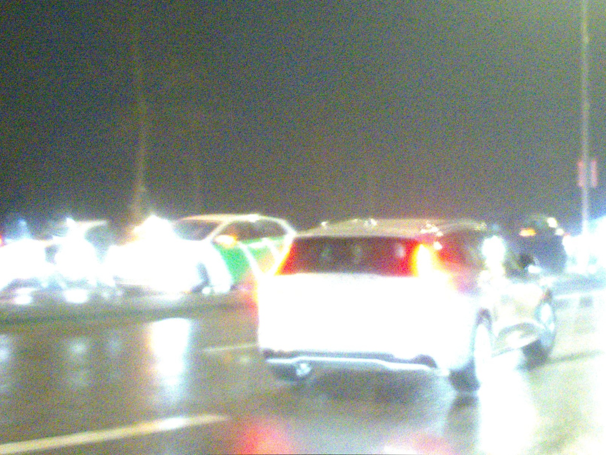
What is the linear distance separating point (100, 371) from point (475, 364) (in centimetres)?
384

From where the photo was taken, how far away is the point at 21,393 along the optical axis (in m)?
10.6

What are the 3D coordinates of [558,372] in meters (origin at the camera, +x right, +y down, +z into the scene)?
(2.49, 1.40, 12.64)

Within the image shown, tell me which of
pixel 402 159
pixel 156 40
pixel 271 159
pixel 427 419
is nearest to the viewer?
pixel 427 419

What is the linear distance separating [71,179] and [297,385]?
3916 cm

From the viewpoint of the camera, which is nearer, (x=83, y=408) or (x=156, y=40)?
(x=83, y=408)

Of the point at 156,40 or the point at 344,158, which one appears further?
the point at 344,158

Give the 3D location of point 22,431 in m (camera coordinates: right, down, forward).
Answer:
(-1.94, 1.40, 8.98)

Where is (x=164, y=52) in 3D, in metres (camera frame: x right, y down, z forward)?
(-4.28, -5.35, 40.07)

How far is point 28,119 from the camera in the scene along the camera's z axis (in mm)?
46201

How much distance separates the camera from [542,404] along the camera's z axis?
10405 millimetres

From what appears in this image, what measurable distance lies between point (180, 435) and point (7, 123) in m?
38.4

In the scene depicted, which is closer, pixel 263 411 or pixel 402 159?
pixel 263 411

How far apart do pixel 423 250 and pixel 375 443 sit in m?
1.82

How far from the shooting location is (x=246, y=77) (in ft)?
173

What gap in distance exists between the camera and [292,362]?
1002 centimetres

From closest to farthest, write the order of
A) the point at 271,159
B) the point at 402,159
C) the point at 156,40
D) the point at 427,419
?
the point at 427,419 → the point at 156,40 → the point at 271,159 → the point at 402,159

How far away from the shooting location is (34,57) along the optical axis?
47.5 meters

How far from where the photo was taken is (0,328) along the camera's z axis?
16.0 m

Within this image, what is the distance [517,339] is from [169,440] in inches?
163

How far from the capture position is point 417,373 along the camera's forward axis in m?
9.64

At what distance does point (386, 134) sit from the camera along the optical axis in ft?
197

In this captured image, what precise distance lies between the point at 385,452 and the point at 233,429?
4.22ft
